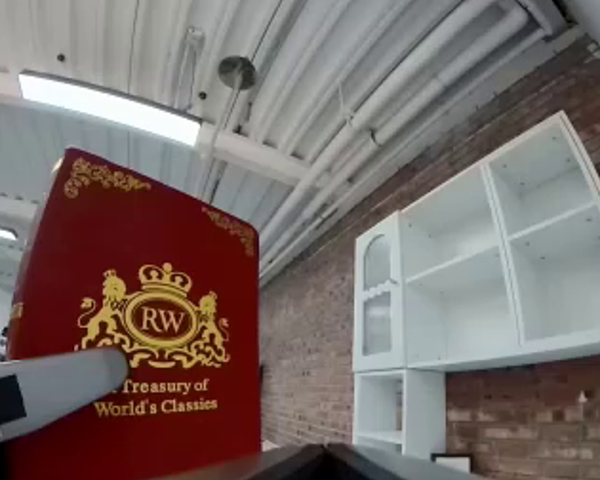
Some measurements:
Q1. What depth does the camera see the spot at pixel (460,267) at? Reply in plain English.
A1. I'd say 88.1 cm.

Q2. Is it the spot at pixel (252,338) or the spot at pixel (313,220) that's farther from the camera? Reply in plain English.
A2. It would be the spot at pixel (313,220).

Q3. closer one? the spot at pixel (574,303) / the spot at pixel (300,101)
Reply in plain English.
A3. The spot at pixel (574,303) is closest.

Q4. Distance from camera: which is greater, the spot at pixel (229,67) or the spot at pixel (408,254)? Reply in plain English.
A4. The spot at pixel (229,67).

